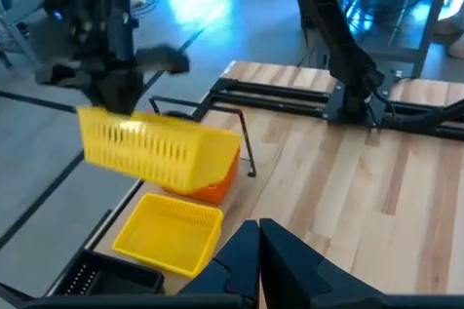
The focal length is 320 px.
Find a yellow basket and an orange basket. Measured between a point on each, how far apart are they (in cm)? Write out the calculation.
Yellow basket: pixel (169, 235), depth ≈ 58.2 cm
Orange basket: pixel (212, 194), depth ≈ 58.3 cm
Difference across the image ≈ 10.9 cm
Depth difference = 58.3 − 58.2 = 0.1 cm
Total distance = √(difference across the image² + depth difference²) = √(10.9² + 0.1²) = 10.9 cm
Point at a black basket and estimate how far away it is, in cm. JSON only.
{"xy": [99, 274], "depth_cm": 53.9}
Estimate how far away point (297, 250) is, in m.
0.080
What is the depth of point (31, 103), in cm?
288.0
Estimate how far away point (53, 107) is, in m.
2.761
